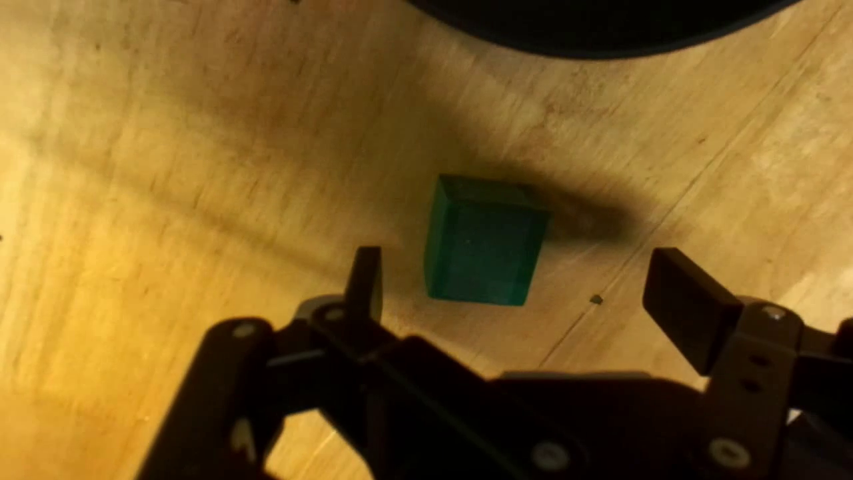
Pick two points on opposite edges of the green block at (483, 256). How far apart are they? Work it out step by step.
Real size ≈ 4.1 cm
Edge pixels: (476, 302), (496, 181)
Size in the image = √((496 − 476)² + (302 − 181)²) = 123 px
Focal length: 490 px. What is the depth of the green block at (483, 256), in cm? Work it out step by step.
Distance = focal length × real size ÷ size in the image = 490 × 4.1 ÷ 123 = 16.3 cm
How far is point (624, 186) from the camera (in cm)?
17.7
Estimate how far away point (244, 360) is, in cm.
9.6
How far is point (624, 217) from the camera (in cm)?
18.2
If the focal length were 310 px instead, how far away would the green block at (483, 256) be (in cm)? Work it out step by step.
Distance = focal length × real size ÷ size in the image = 310 × 4.1 ÷ 123 = 10.3 cm
